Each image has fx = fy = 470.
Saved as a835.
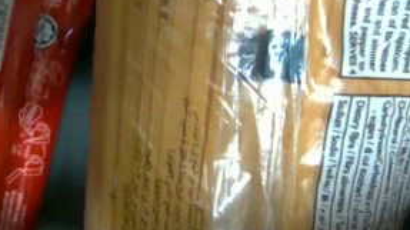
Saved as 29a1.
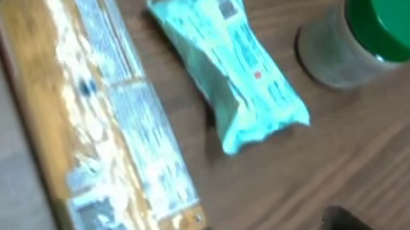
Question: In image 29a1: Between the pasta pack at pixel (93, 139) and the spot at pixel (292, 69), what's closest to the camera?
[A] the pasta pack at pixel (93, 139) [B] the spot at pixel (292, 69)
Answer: A

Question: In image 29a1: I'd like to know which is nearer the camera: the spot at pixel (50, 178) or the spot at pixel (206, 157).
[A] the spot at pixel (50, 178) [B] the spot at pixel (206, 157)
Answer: A

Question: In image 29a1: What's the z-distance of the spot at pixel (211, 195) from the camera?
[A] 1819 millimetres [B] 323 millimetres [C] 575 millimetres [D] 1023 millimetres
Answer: B

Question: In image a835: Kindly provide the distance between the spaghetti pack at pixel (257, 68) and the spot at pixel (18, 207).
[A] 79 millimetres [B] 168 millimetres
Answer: A

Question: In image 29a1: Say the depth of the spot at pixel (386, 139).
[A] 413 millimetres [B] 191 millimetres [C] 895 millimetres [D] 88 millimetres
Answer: A

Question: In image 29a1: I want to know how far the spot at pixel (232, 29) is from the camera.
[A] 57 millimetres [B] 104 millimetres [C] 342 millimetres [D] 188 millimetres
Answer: C

